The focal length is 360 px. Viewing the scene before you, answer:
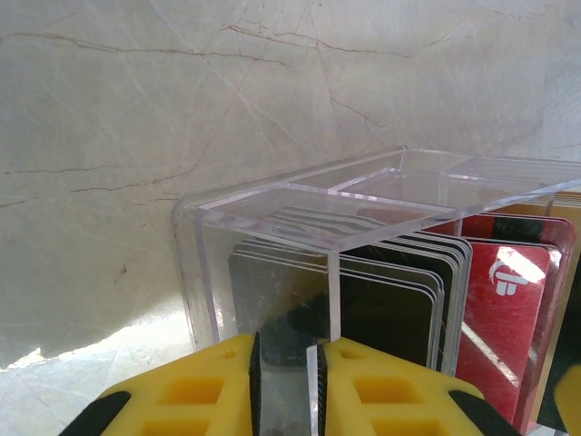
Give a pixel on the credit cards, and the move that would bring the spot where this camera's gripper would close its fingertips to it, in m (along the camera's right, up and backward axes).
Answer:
(508, 318), offset (0.060, 0.008, -0.004)

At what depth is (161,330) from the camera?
104 mm

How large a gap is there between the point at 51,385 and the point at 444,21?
0.579 ft

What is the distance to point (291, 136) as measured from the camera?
0.111m

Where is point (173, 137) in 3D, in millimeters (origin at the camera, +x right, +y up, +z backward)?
(-29, 21, -91)

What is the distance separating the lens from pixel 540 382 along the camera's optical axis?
0.340 feet

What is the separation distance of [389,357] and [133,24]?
0.303 ft

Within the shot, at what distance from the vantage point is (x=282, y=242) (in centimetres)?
8.5

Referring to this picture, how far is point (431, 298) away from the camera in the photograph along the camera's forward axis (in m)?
0.074

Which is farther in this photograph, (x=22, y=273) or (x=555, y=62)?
(x=555, y=62)

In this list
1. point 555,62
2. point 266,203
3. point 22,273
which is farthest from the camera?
point 555,62

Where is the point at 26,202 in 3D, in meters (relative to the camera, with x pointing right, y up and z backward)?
(-0.057, 0.004, -0.077)

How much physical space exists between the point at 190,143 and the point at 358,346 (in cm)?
6.6

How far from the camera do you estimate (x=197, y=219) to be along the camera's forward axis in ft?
0.330

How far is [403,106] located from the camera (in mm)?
136

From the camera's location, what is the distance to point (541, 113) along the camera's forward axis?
0.203 metres

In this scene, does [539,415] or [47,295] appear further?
[539,415]

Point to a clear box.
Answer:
(272, 204)

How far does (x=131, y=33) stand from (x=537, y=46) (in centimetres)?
19.9
